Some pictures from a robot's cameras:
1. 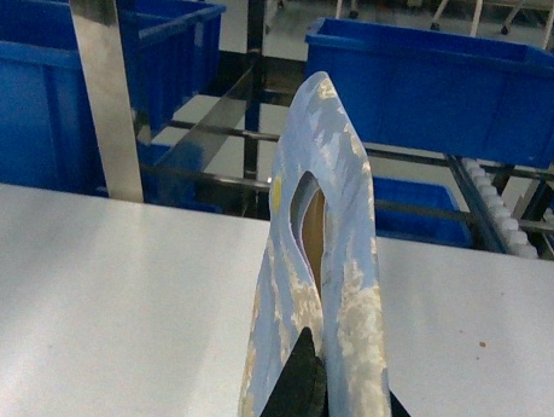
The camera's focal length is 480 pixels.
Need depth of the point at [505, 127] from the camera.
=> 832 millimetres
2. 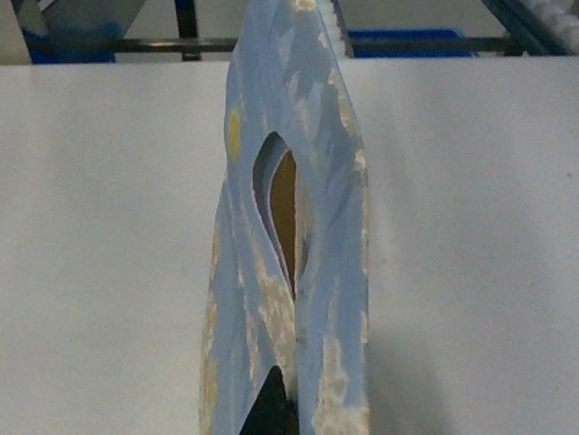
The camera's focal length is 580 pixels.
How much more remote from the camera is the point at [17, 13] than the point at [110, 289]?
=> 86 millimetres
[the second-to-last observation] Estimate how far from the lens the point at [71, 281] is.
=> 408 millimetres
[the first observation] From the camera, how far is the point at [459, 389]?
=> 349 millimetres
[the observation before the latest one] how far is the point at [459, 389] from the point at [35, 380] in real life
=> 305 millimetres
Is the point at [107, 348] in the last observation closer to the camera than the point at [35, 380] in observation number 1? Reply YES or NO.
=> YES
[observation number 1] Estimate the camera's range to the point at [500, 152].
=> 857 millimetres
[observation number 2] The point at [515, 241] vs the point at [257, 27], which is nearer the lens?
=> the point at [257, 27]
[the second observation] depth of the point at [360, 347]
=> 73 millimetres
